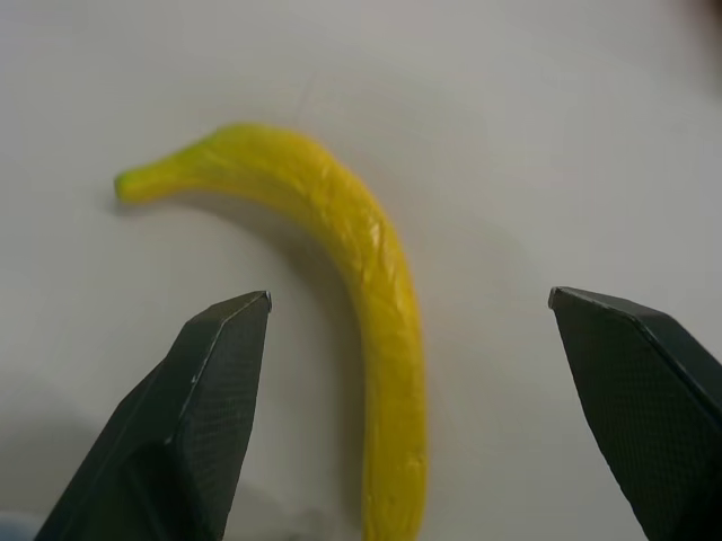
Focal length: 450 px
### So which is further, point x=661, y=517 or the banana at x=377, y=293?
banana at x=377, y=293

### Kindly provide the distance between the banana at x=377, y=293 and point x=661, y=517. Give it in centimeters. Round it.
8

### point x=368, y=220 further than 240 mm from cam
No.

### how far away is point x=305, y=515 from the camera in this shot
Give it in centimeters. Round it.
13

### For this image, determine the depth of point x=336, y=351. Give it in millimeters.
140

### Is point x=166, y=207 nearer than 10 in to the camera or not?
Yes.

